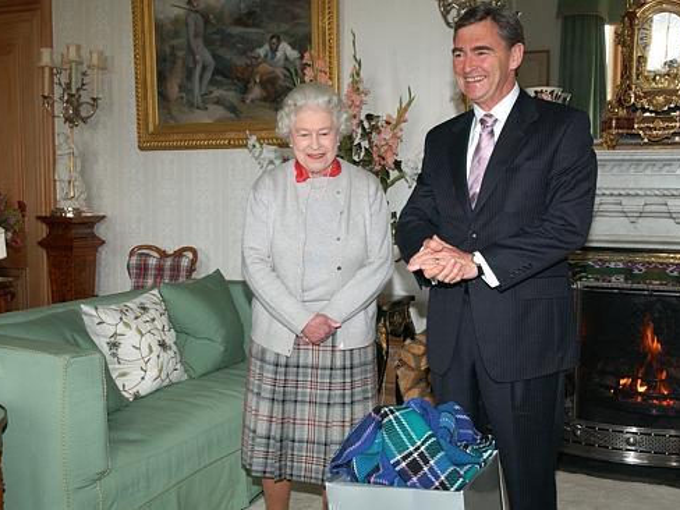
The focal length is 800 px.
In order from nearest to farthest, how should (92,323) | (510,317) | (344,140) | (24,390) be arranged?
(510,317)
(24,390)
(92,323)
(344,140)

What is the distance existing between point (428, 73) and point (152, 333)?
79.6 inches

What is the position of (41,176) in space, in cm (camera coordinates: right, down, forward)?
(-199, -53, 535)

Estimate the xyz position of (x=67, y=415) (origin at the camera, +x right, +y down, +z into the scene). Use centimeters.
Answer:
(-78, 46, 229)

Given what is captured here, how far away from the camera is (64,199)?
4.98 m

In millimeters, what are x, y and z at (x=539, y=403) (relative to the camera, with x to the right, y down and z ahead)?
(462, 343, 1843)

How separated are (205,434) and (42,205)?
307cm

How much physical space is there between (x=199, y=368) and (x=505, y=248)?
1.97 metres

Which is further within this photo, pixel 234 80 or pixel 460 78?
pixel 234 80

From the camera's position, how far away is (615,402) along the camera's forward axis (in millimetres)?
3941

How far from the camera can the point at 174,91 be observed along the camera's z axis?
15.9ft

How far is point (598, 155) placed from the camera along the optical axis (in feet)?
12.3

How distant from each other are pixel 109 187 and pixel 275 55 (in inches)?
57.7

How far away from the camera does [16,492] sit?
7.74ft

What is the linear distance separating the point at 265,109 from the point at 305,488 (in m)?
2.27

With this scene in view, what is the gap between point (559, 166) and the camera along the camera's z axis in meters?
1.82

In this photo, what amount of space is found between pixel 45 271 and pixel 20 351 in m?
3.27

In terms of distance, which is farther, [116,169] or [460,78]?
[116,169]

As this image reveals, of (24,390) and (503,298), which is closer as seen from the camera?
(503,298)

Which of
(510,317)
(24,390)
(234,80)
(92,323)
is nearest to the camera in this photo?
(510,317)

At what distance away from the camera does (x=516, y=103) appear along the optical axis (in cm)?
191

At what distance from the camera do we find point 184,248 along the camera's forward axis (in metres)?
4.82

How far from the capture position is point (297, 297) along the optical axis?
2.36m
